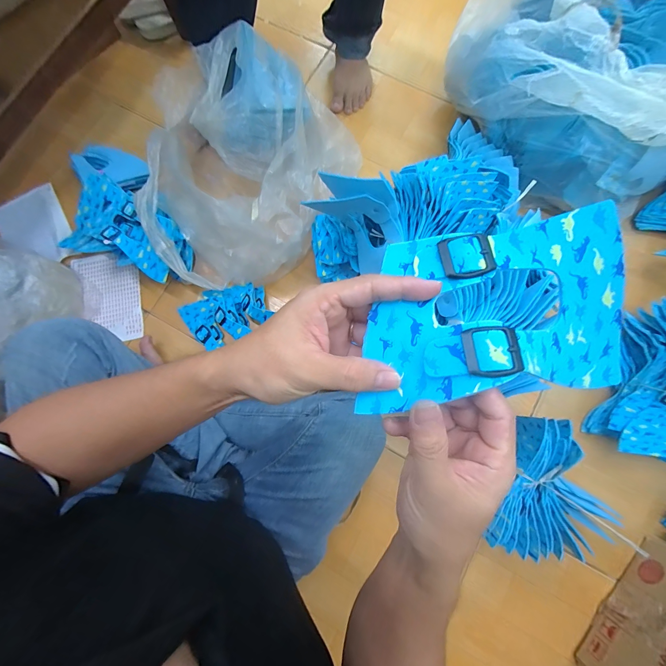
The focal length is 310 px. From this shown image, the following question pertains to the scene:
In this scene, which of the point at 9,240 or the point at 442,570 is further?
the point at 9,240

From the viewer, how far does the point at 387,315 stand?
199 millimetres

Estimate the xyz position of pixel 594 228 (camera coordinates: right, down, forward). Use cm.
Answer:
(16.6, -6.6, 19.7)

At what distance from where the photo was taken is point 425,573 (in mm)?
208

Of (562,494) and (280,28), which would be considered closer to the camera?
(562,494)

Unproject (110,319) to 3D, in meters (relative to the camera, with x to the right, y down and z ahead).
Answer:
(-0.484, -0.029, 0.673)

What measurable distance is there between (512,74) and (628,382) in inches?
23.53

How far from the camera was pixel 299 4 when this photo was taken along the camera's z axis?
82.9cm

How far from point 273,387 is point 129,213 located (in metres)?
0.608

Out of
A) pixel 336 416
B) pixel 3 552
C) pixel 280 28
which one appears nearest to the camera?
pixel 3 552

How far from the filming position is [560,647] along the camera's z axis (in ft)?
1.788

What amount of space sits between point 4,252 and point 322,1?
99.6 cm

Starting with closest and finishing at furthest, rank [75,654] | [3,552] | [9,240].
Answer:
[75,654] → [3,552] → [9,240]

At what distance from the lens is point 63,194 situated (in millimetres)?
789

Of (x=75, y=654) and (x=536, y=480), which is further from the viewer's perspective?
(x=536, y=480)

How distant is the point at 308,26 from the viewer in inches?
32.29

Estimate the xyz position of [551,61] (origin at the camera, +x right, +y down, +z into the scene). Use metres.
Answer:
(0.357, -0.444, 0.505)

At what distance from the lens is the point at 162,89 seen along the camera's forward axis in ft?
1.864

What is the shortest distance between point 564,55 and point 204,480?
3.086ft

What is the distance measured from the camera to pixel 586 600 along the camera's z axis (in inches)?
22.03

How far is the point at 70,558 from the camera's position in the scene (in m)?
0.192

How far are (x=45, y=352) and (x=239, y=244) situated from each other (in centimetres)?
33.0

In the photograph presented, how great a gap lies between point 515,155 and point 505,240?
0.609m
